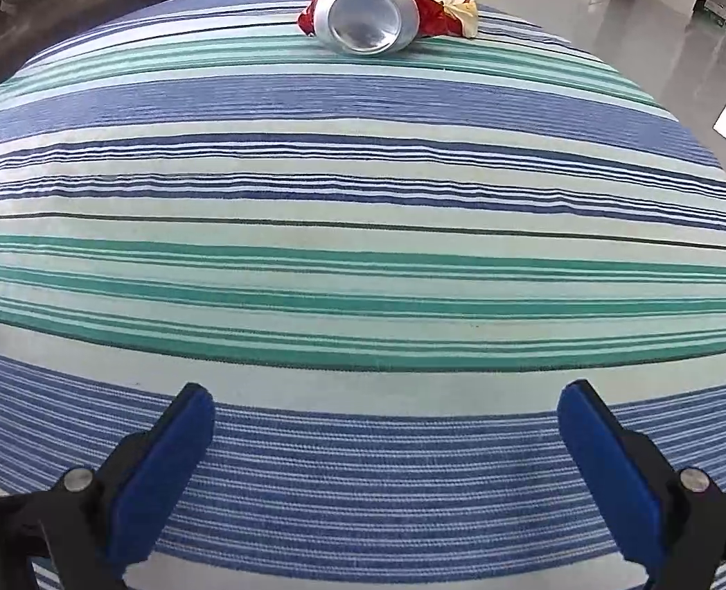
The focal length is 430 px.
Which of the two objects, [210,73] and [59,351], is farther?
[210,73]

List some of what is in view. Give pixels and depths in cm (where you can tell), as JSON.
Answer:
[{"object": "soda can", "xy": [368, 11], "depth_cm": 21.4}, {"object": "small crumpled wrapper", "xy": [450, 9]}, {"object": "shiny floor", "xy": [647, 44], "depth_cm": 153.0}]

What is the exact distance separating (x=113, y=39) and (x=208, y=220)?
0.277 meters

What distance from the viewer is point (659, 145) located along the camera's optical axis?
21.7 centimetres

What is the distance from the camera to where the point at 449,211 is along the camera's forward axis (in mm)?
176

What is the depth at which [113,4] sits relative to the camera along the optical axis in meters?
0.318

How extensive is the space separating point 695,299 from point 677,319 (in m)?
0.020

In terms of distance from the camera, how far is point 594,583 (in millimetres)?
96

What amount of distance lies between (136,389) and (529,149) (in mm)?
211

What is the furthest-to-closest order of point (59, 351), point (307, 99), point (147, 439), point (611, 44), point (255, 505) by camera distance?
point (611, 44) > point (307, 99) > point (59, 351) > point (255, 505) > point (147, 439)

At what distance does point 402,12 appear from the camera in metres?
0.212

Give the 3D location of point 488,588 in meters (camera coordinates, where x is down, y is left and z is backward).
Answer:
(0.086, -0.035, -0.099)

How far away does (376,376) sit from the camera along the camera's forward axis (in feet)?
0.447

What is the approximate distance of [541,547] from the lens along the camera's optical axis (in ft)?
0.345

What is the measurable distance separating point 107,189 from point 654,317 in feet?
0.853

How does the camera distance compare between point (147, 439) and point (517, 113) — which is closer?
point (147, 439)

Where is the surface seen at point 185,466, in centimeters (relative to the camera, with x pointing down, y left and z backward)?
(4.3, 4.5, -9.5)

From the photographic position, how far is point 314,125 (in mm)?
206
